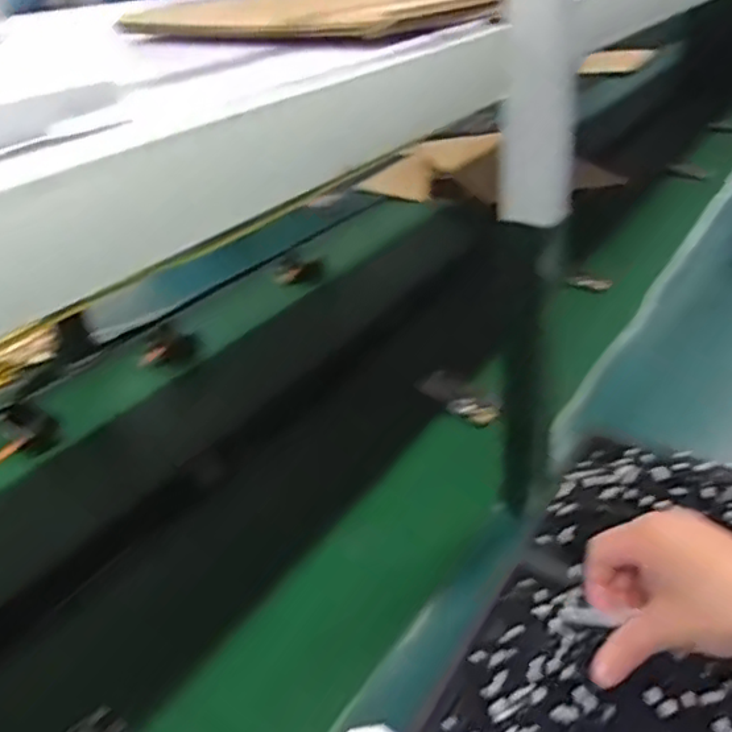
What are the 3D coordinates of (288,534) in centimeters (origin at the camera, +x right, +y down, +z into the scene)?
(-7.2, 15.7, 69.9)

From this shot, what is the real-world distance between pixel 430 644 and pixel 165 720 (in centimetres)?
22.6

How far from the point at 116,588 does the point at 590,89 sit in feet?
7.982

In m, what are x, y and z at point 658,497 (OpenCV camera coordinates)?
(0.251, 0.113, 0.631)

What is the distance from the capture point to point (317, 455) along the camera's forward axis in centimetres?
92.8

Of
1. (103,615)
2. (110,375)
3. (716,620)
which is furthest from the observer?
(110,375)

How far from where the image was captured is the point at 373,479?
91.5 centimetres

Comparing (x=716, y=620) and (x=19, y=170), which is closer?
(x=19, y=170)

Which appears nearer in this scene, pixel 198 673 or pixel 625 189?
pixel 198 673

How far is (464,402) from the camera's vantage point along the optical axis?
937 mm

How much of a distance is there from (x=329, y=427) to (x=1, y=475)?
1.257 ft

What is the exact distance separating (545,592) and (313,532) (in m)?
0.221

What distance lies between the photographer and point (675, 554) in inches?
17.70

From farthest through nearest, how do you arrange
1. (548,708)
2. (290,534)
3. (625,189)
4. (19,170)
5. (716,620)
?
1. (625,189)
2. (290,534)
3. (548,708)
4. (716,620)
5. (19,170)

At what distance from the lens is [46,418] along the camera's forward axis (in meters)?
0.938

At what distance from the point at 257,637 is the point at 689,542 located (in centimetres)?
38.4

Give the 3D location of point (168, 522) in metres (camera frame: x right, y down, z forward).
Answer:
(-0.176, 0.140, 0.673)

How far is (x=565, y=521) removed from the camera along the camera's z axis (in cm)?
67.7

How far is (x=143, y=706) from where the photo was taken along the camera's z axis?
24.32 inches

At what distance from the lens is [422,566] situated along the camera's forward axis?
686mm

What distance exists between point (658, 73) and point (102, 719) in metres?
2.594

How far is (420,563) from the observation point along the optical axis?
0.687 metres

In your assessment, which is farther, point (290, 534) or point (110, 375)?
point (110, 375)
